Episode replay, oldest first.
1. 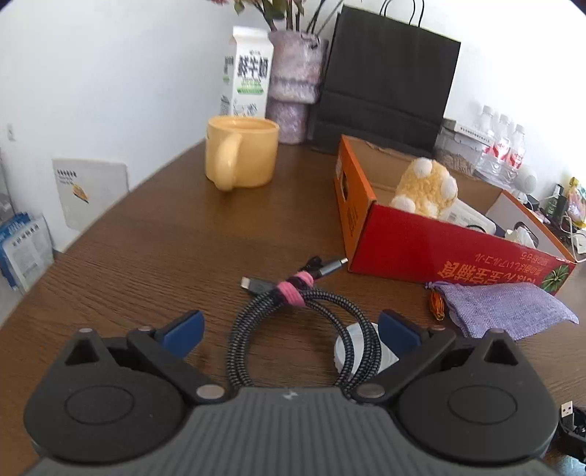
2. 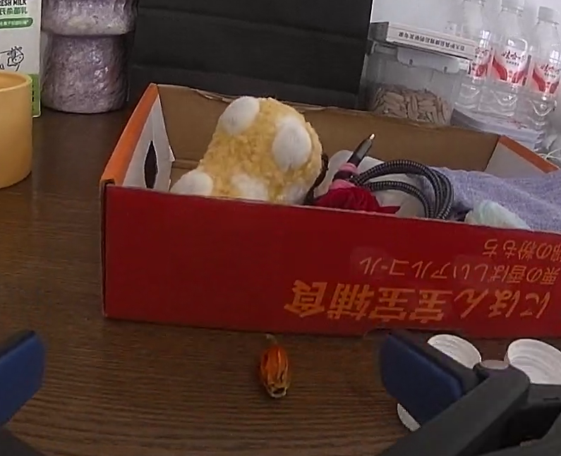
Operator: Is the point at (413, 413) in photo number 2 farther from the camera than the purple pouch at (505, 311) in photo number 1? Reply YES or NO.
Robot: NO.
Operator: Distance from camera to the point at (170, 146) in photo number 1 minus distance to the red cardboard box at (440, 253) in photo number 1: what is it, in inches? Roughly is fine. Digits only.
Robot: 19
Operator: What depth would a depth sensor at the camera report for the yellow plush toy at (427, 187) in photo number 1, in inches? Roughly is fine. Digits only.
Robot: 9
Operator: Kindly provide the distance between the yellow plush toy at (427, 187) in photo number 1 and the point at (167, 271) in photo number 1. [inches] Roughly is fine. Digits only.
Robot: 10
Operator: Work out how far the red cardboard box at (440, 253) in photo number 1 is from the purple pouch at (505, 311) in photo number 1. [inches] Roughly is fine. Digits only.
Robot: 3
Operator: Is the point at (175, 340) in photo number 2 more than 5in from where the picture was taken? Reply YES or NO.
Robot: YES.
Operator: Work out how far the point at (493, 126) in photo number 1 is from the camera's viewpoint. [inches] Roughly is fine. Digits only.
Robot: 20
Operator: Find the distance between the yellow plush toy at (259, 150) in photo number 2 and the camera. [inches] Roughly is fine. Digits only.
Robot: 10
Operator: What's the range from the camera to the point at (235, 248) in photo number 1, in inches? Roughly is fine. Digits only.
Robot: 10
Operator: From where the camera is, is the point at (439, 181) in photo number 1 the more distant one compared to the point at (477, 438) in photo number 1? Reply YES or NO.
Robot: YES.
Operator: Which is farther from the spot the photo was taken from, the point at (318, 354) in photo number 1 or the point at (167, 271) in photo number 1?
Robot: point at (167, 271) in photo number 1
